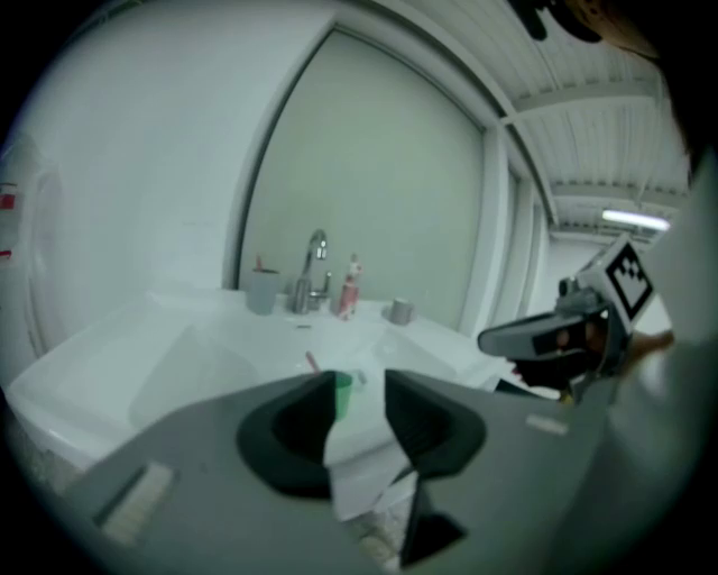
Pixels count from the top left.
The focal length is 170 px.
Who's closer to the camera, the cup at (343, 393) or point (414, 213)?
cup at (343, 393)
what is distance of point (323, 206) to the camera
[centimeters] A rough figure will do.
66
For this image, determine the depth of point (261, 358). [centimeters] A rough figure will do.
41
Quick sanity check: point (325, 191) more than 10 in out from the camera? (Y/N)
Y.
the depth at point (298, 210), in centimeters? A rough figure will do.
62
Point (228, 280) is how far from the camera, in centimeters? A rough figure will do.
49
